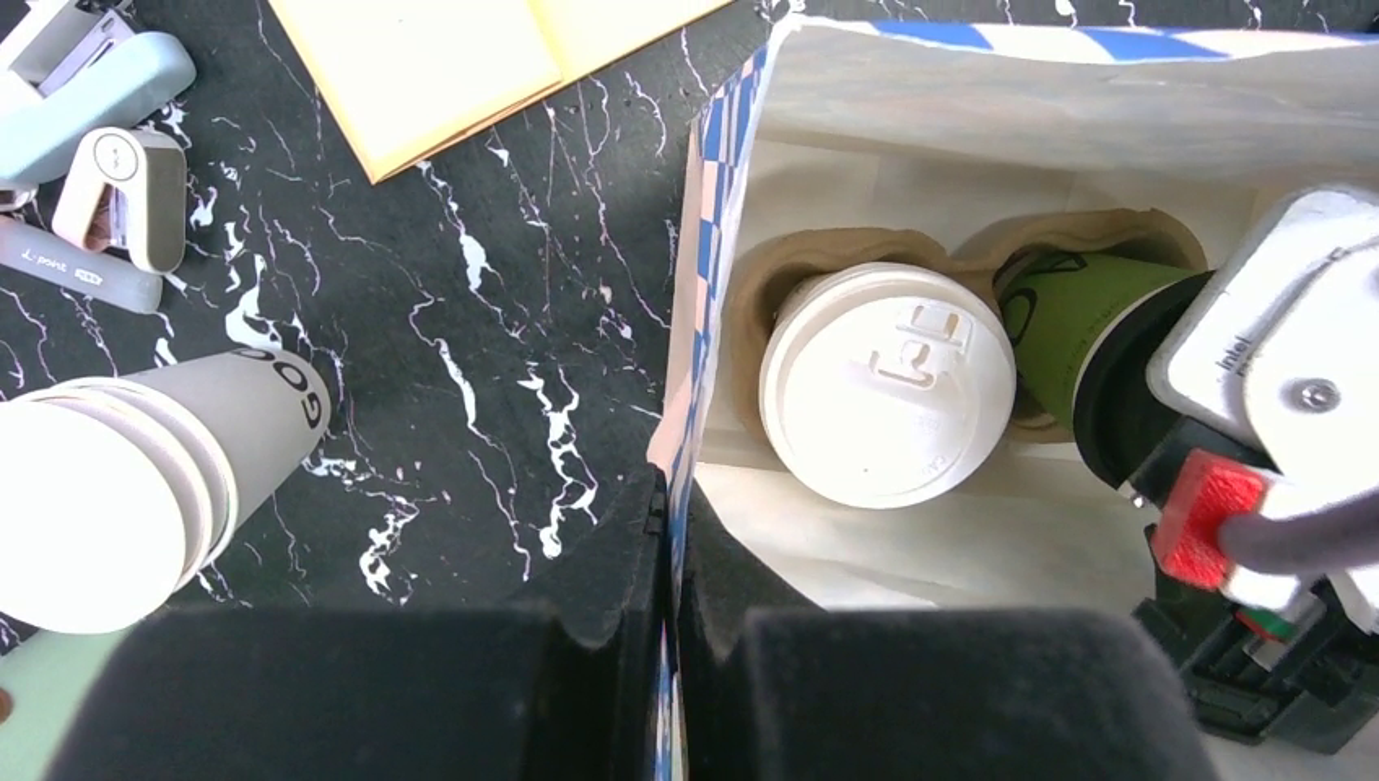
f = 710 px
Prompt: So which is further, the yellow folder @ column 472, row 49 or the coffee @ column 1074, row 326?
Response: Farther: the yellow folder

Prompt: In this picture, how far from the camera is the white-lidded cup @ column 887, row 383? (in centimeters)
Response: The depth is 24.4 cm.

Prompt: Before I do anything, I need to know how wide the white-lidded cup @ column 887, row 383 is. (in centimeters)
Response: It measures about 8.9 cm.

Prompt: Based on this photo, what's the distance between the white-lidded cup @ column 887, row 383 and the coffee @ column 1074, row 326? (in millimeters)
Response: I'd say 81 mm.

